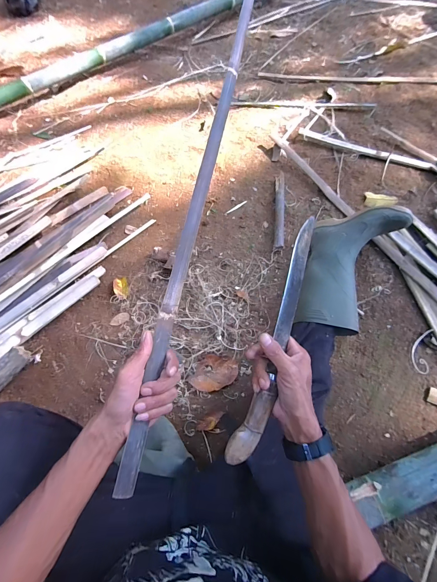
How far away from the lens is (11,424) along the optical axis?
37.4 cm

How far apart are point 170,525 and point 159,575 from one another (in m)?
0.127

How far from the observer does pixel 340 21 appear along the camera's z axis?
1598 millimetres

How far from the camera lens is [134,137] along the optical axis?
47.62 inches

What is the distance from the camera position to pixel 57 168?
3.693ft

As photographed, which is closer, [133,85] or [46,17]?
[133,85]

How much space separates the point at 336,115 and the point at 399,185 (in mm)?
452

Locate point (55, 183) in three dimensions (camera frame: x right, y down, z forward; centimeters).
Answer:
(-62.8, -41.3, 108.0)

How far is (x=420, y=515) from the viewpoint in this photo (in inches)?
24.64

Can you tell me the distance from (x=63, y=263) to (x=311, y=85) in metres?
1.367

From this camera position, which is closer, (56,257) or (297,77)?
(56,257)

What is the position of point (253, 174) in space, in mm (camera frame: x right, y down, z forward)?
(134, -443, 1071)

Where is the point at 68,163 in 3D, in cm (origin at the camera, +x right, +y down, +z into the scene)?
(-61.1, -52.0, 114.5)

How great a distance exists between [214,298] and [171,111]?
95.4 cm

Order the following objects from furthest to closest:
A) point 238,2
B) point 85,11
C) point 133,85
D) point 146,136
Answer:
point 85,11 → point 238,2 → point 133,85 → point 146,136

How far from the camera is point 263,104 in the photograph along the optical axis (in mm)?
1278

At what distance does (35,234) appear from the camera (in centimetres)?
93.7

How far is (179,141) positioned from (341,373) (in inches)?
41.49

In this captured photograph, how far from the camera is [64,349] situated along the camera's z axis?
796mm

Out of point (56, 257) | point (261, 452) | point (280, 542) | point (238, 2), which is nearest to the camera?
point (280, 542)

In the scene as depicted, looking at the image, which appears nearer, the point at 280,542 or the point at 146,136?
the point at 280,542

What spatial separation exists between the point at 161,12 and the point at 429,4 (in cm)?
163.2

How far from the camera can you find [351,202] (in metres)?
0.957
